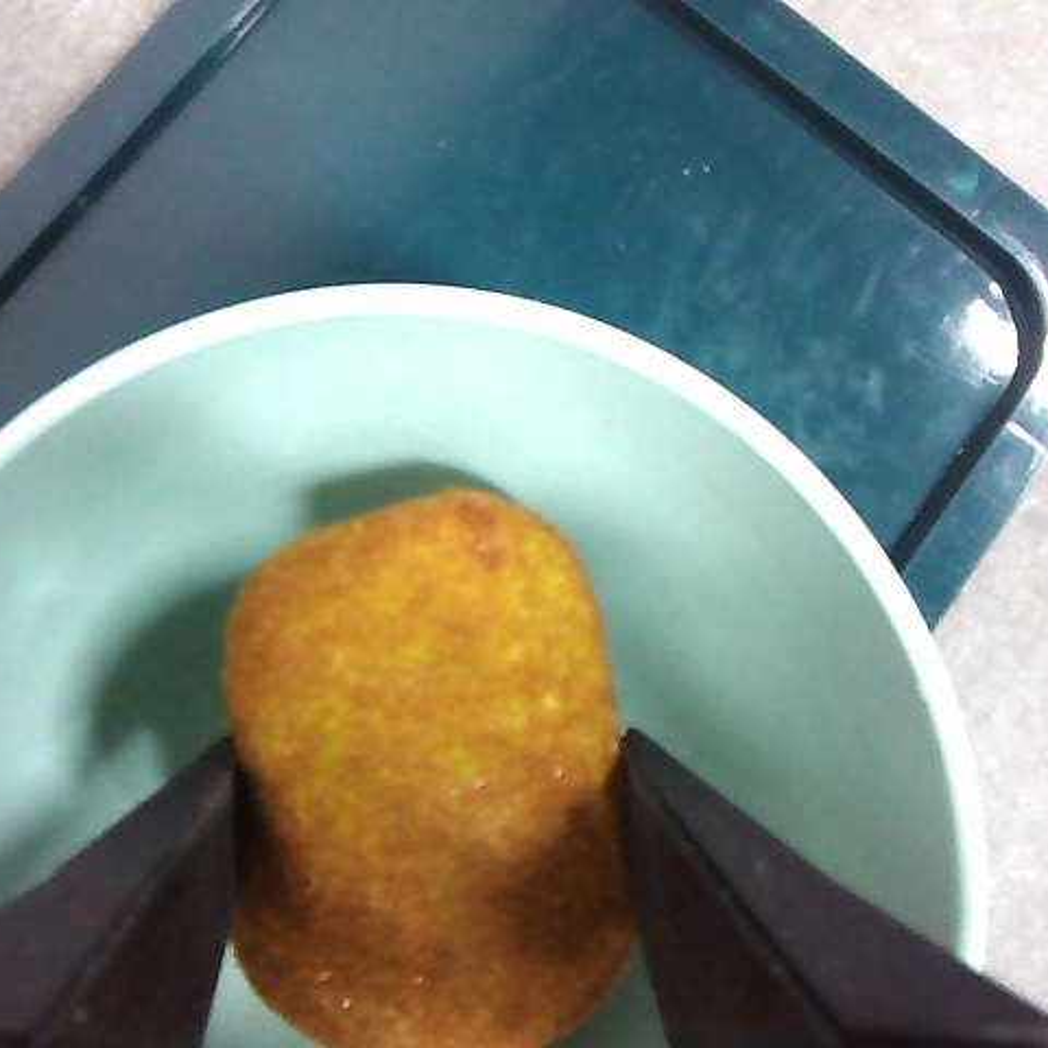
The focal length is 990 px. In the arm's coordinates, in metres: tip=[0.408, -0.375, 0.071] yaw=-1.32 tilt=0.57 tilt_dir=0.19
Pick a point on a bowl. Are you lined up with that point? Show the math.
Bowl: at (22, 671)
Where the gripper would land: (443, 763)
Error right in the image: about -0.053 m
Error up in the image: about 0.011 m
Image right, in the arm's axes = (cos(yaw), sin(yaw)) = (cos(-1.32), sin(-1.32)) = (0.248, -0.969)
Image up, in the arm's axes = (-sin(yaw), cos(yaw)) = (0.969, 0.248)
Move = error right * image right + error up * image up = -0.053 * (0.248, -0.969) + 0.011 * (0.969, 0.248) = (-0.002, 0.054) m
Target = tip + move = (0.408, -0.375) + (-0.002, 0.054) = (0.406, -0.321) m
Distance to move = sqrt((-0.002)^2 + 0.054^2) = 0.054 m
Lined up (within 0.02 m)? 0.054 >= 0.02, so no
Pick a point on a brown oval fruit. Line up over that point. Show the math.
Brown oval fruit: at (422, 688)
Where the gripper would land: (443, 763)
Error right in the image: about -0.002 m
Error up in the image: about 0.008 m
Image right, in the arm's axes = (cos(yaw), sin(yaw)) = (cos(-1.32), sin(-1.32)) = (0.248, -0.969)
Image up, in the arm's axes = (-sin(yaw), cos(yaw)) = (0.969, 0.248)
Move = error right * image right + error up * image up = -0.002 * (0.248, -0.969) + 0.008 * (0.969, 0.248) = (0.007, 0.004) m
Target = tip + move = (0.408, -0.375) + (0.007, 0.004) = (0.415, -0.371) m
Distance to move = sqrt(0.007^2 + 0.004^2) = 0.008 m
Lined up before the move (within 0.02 m)? 0.008 < 0.02, so yes
